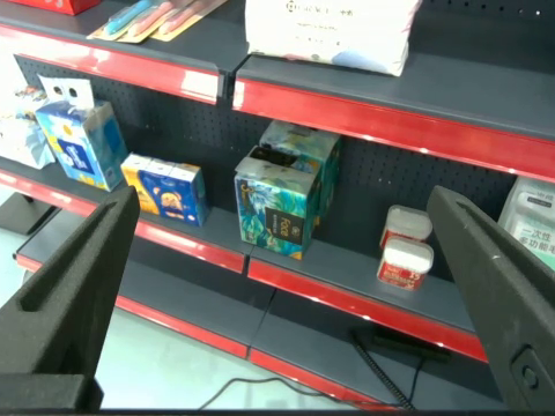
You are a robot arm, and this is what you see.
The teal box at (x=286, y=190) appears at a camera distance of 61.4 cm.
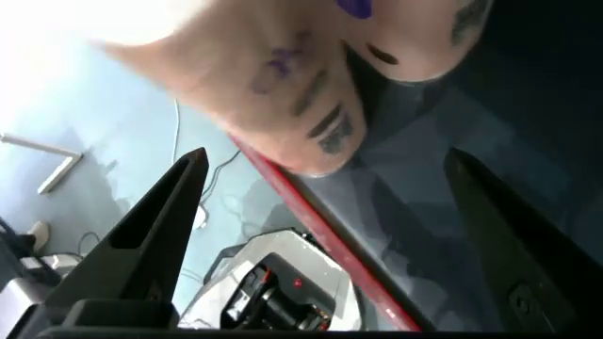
The spot at pixel (x=252, y=86) appears at a camera distance of 10.6 cm.
